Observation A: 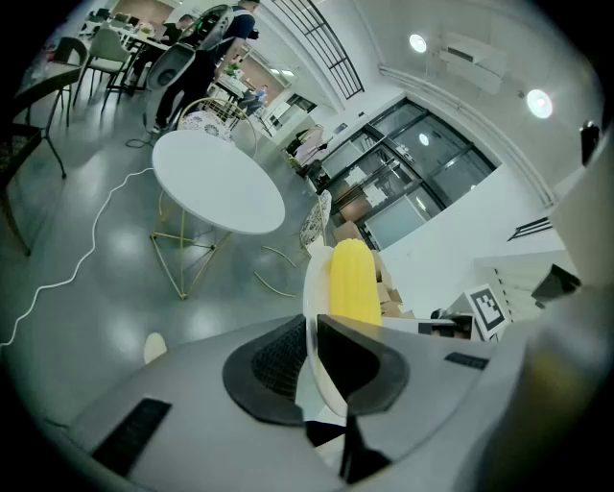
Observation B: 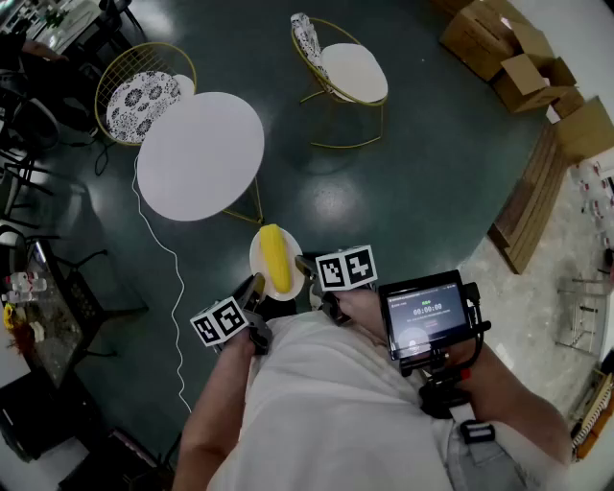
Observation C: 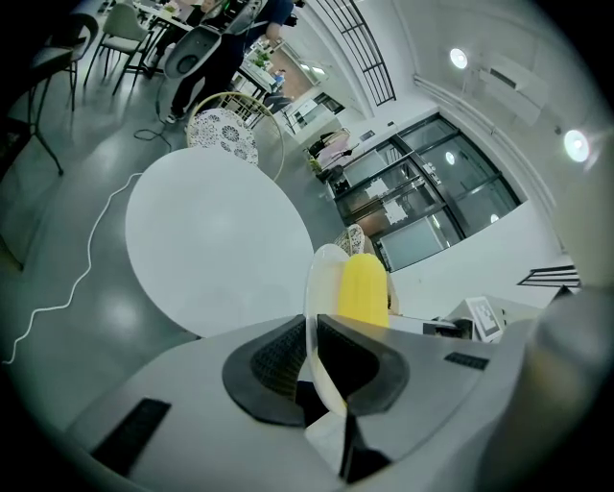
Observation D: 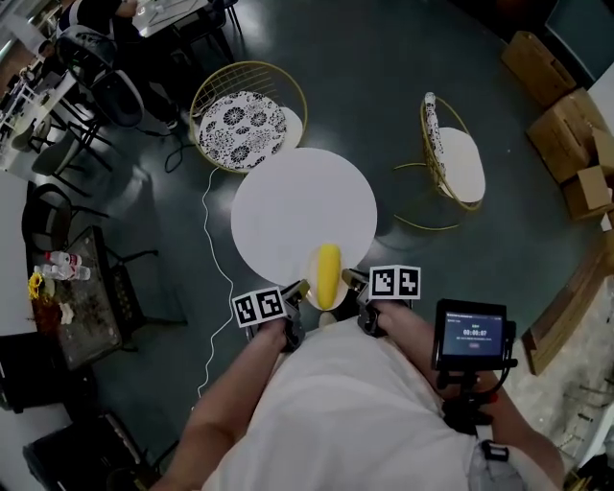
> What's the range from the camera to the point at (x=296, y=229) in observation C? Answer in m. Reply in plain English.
The point at (x=296, y=229) in observation C has a depth from the camera of 0.50 metres.
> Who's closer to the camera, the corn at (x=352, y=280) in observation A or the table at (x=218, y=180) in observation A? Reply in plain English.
Comparing the corn at (x=352, y=280) in observation A and the table at (x=218, y=180) in observation A, the smaller distance from the camera belongs to the corn.
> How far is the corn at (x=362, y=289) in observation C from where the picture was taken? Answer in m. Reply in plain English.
From the lens, the corn at (x=362, y=289) in observation C is about 0.13 metres away.
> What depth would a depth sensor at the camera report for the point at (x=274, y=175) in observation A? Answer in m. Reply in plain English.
From where the picture was taken, the point at (x=274, y=175) in observation A is about 2.79 metres away.
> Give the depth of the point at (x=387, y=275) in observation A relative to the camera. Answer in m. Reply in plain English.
The distance between the camera and the point at (x=387, y=275) in observation A comes out to 2.52 metres.
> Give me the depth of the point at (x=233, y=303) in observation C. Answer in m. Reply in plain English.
From where the picture was taken, the point at (x=233, y=303) in observation C is about 0.22 metres away.
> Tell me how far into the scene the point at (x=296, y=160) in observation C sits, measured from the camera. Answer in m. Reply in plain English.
In camera coordinates, the point at (x=296, y=160) in observation C has a depth of 3.38 metres.
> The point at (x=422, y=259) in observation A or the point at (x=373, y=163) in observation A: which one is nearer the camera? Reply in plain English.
Between the point at (x=422, y=259) in observation A and the point at (x=373, y=163) in observation A, the lens is nearest to the point at (x=422, y=259) in observation A.
